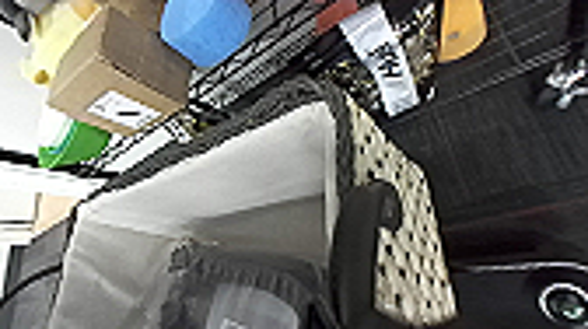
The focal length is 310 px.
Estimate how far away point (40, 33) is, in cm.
65.1
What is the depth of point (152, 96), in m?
0.428
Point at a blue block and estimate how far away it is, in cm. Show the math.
Pixel: (204, 26)
Edges: (162, 33), (246, 33)
Apparent span = 246 − 162 = 84 px
Actual span ≈ 11.2 cm
Depth = focal length × actual span / apparent span = 310 × 11.2 / 84 = 41.3 cm
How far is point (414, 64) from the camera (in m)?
0.528
